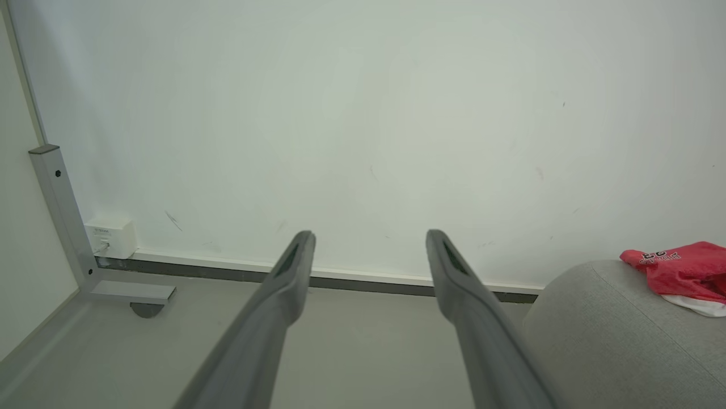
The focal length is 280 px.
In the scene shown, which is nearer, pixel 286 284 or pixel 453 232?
pixel 286 284

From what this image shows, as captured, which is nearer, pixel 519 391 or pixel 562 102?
pixel 519 391

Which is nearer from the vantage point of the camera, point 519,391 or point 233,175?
point 519,391

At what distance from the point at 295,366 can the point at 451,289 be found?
0.618 m

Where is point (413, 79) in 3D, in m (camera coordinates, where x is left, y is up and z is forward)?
(-0.102, 0.285, 0.565)

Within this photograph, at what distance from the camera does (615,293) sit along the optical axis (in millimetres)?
475

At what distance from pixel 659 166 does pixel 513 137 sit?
0.445 meters

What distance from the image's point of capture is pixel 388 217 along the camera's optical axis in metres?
0.713

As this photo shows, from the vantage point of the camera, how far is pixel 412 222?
727mm

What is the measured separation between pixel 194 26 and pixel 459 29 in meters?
0.500

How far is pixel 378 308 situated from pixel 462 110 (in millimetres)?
551

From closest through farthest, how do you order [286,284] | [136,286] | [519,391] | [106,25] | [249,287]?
1. [519,391]
2. [286,284]
3. [106,25]
4. [136,286]
5. [249,287]

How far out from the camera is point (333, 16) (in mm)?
503

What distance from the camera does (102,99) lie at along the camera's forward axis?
1.757 feet

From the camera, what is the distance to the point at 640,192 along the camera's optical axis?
73.1cm

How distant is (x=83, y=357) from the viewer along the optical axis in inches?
20.20

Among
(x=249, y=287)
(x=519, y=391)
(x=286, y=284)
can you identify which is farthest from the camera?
(x=249, y=287)

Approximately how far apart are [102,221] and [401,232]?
28.79 inches

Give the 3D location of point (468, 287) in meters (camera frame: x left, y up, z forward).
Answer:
(-0.029, -0.020, 0.077)

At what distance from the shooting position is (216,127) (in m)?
0.580

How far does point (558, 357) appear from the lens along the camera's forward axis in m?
0.532

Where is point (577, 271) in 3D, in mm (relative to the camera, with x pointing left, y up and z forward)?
(-438, -110, 553)

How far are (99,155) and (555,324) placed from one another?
1.042 meters
